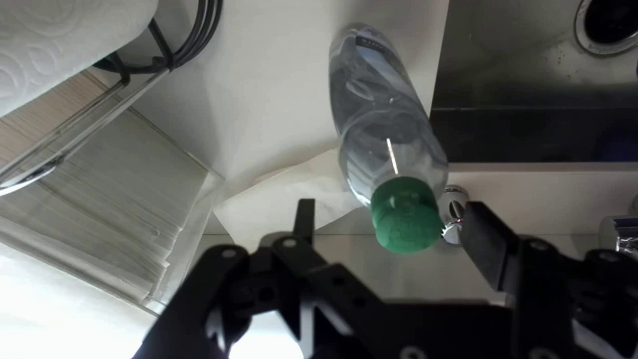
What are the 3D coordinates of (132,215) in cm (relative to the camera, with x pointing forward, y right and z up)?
(30.1, -15.6, -2.8)

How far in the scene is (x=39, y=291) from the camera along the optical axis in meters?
0.255

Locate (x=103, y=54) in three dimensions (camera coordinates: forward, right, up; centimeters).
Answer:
(24.1, -14.3, 8.3)

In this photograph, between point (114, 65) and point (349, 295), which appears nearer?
point (349, 295)

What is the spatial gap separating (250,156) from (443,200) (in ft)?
0.729

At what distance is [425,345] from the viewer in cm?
7.2

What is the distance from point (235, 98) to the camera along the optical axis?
0.362 m

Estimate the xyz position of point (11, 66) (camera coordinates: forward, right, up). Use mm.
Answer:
(152, -129, 48)

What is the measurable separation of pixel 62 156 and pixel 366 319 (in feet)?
0.606

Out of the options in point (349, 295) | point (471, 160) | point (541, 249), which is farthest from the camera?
point (471, 160)

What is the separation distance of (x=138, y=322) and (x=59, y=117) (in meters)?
0.167

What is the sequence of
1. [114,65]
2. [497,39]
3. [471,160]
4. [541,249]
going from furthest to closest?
[497,39], [471,160], [114,65], [541,249]

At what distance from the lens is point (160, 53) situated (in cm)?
32.8

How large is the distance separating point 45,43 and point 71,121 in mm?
98

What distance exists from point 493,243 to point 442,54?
43.6 centimetres

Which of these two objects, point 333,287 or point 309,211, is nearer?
point 333,287

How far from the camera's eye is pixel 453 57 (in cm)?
51.0

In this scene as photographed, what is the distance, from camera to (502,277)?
0.131 metres

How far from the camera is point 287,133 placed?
384 mm

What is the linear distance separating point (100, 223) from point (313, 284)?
0.247m

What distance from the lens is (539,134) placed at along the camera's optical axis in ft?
1.653

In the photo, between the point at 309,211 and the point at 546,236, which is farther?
the point at 546,236

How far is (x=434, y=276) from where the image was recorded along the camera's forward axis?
1.393 ft
